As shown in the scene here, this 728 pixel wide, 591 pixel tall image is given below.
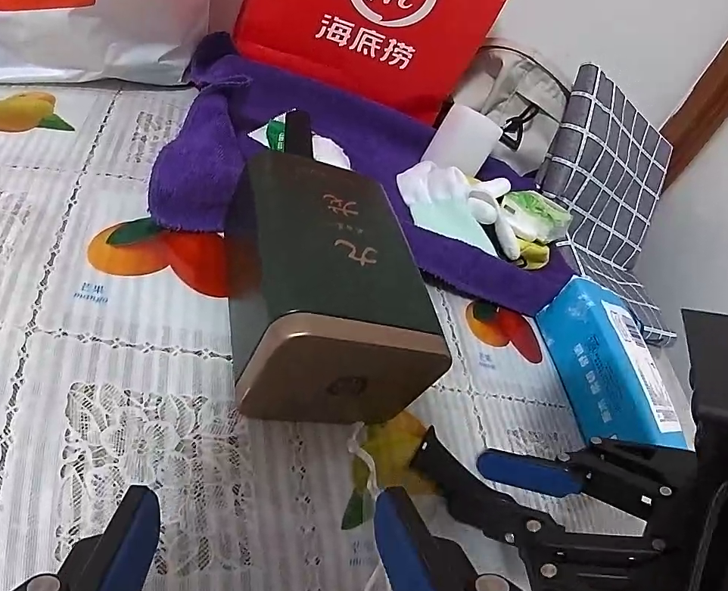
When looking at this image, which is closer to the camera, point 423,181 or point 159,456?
point 159,456

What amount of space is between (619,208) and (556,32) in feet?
0.829

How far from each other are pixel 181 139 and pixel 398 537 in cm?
24.8

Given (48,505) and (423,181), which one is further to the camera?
(423,181)

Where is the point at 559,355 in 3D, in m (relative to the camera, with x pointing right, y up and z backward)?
(0.161, -0.042, -0.354)

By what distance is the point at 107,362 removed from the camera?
17.4cm

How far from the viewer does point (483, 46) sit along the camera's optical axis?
47.7cm

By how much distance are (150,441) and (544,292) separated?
12.41 inches

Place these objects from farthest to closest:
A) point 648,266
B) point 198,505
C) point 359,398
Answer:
point 648,266, point 359,398, point 198,505

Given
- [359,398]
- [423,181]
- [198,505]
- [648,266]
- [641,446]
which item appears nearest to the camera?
[198,505]

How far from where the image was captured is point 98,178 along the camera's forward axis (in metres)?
0.244

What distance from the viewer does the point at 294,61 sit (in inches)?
16.01

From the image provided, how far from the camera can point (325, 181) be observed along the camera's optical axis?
0.229 meters

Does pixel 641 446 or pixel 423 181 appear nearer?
pixel 641 446

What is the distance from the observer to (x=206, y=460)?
0.556 feet

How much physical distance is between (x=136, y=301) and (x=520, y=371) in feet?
0.854

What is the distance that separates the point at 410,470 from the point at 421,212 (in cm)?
22.3

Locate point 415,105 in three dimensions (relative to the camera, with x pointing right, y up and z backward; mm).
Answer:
(62, 203, -470)

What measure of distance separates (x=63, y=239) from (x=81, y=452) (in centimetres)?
11.9

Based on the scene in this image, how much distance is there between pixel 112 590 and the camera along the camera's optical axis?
65 millimetres

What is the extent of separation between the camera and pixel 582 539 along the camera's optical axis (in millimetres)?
163

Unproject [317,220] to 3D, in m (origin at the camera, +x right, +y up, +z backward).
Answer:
(-0.020, 0.033, -0.203)

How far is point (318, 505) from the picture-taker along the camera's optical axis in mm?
181
